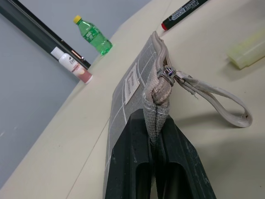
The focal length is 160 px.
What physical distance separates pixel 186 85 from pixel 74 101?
0.47 m

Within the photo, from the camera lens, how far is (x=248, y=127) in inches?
3.98

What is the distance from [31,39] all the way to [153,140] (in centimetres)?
88.5

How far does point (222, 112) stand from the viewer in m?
0.11

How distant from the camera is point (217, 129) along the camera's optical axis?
0.11 meters

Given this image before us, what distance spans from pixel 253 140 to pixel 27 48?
893 millimetres

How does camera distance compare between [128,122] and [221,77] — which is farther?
[221,77]

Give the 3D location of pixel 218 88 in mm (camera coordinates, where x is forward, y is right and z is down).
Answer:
(97, 51, -7)

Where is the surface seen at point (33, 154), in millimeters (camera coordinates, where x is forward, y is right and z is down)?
(452, -279, 150)

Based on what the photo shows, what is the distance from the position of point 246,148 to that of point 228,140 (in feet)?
0.04

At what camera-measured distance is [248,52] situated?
0.455ft

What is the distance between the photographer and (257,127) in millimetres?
97

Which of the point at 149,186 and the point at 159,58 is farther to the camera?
the point at 159,58

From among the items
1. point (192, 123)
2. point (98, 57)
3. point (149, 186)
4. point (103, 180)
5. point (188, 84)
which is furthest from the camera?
point (98, 57)

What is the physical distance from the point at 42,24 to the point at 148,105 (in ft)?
2.94

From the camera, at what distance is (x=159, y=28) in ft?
1.22

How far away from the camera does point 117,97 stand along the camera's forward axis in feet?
0.70

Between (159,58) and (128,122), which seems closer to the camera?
(128,122)

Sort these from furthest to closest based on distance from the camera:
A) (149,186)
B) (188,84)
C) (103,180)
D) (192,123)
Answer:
(103,180) > (192,123) > (188,84) > (149,186)

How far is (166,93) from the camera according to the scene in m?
0.07

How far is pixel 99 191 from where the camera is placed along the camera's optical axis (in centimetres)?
16.8

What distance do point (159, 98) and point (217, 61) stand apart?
127mm

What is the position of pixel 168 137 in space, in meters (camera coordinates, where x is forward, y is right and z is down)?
(0.065, 0.014, 0.015)
